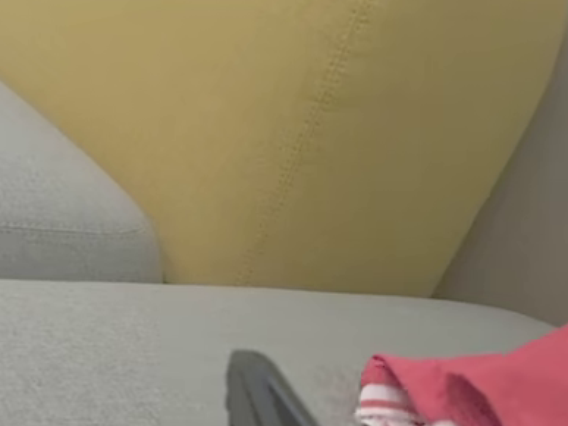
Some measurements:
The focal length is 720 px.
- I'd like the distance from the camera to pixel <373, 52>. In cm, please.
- approx. 63 centimetres
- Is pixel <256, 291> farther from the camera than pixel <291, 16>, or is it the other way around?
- pixel <291, 16>
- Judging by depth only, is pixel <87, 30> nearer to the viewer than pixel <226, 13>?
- no
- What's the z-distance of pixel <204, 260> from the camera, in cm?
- approx. 69 centimetres
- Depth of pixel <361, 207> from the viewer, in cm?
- approx. 70 centimetres
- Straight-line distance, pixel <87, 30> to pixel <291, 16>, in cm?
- approx. 32 centimetres
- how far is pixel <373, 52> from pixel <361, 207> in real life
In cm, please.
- approx. 14 centimetres
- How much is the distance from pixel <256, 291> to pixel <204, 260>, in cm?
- approx. 20 centimetres
